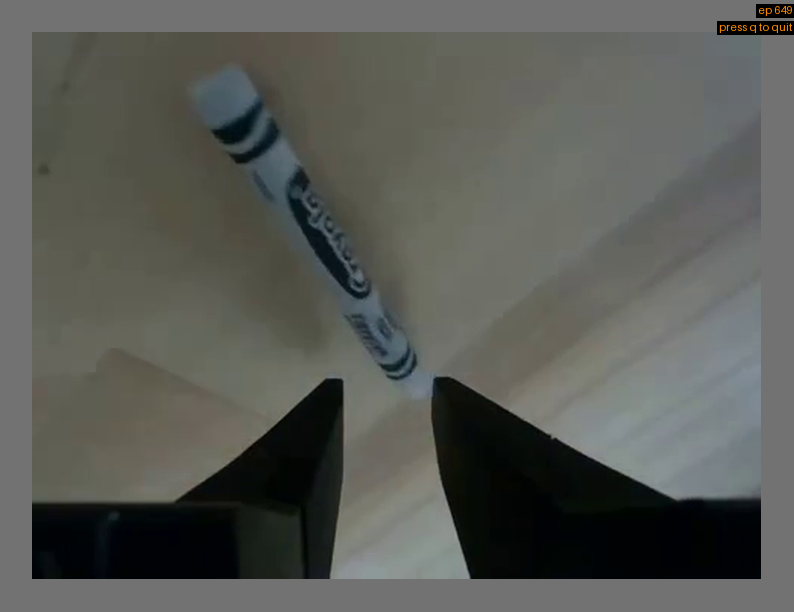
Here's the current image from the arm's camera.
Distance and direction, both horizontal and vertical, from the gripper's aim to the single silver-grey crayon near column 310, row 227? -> Left by 0.016m, up by 0.039m.
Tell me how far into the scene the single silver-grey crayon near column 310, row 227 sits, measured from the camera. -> 0.085m.
